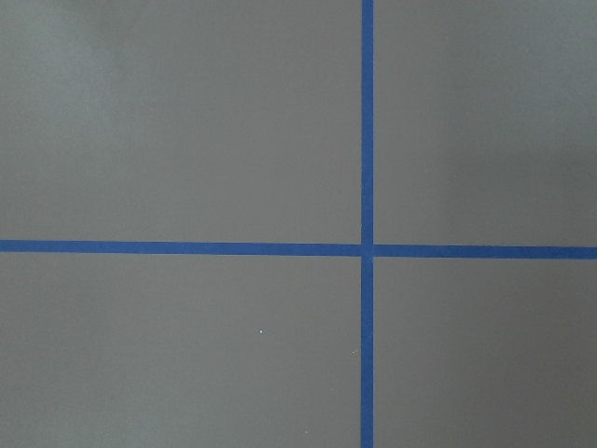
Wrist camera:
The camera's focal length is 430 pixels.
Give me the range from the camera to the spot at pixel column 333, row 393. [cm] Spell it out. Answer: thirty-five centimetres
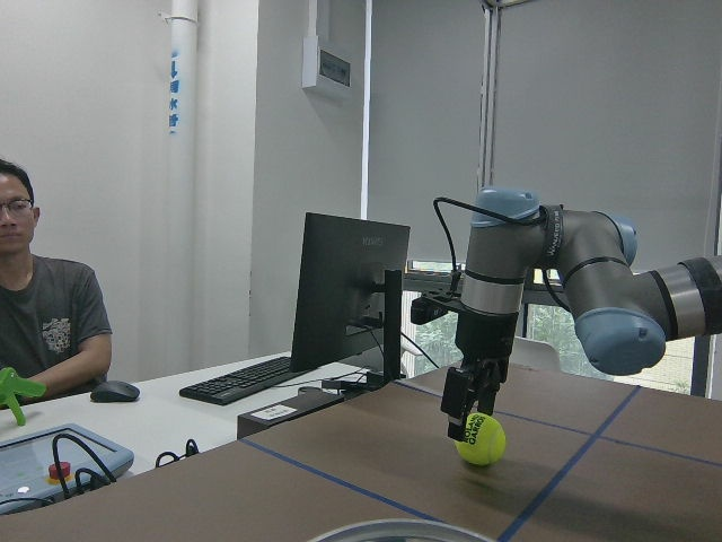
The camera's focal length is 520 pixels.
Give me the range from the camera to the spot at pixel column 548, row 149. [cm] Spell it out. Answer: two hundred forty-three centimetres
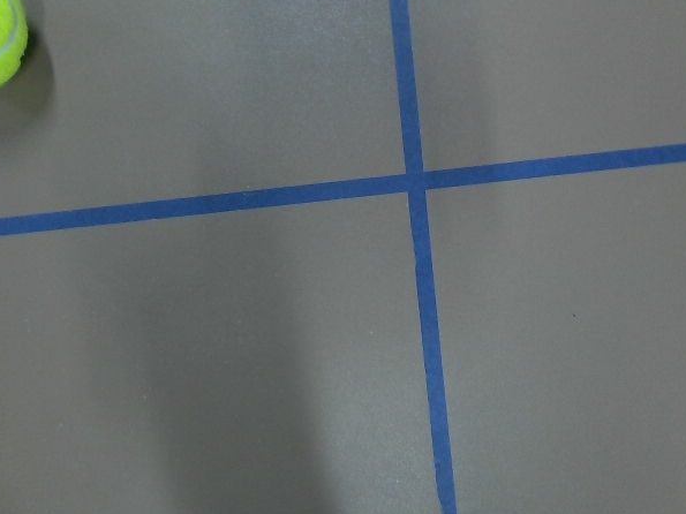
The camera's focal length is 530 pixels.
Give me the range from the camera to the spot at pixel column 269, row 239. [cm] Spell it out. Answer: thirty centimetres
